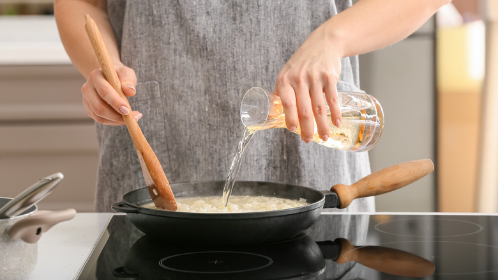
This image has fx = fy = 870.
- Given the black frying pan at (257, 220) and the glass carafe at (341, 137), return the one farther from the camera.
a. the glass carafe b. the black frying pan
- a. the glass carafe
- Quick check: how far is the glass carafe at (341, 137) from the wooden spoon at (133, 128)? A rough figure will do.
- 1 ft.
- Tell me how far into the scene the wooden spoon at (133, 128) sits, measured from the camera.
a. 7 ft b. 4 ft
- b. 4 ft
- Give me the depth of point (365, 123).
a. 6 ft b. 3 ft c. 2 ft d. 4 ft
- d. 4 ft
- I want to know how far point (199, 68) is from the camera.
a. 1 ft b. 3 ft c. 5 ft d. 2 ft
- c. 5 ft
